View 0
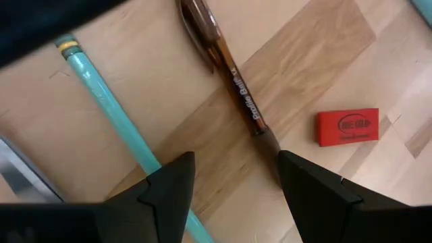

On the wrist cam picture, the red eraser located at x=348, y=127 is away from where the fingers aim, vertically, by 0.4 in up.
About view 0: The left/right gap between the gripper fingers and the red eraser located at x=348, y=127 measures 2.6 in to the right.
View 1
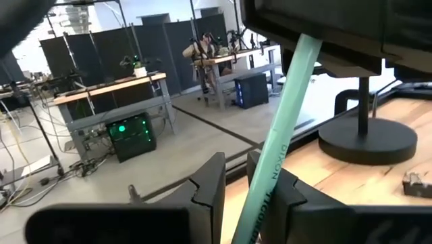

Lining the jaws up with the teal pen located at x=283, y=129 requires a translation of 0.4 in to the right and 1.2 in up.
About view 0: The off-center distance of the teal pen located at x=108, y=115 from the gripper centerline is 2.2 in to the left.
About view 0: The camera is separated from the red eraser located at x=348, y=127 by 5.0 in.
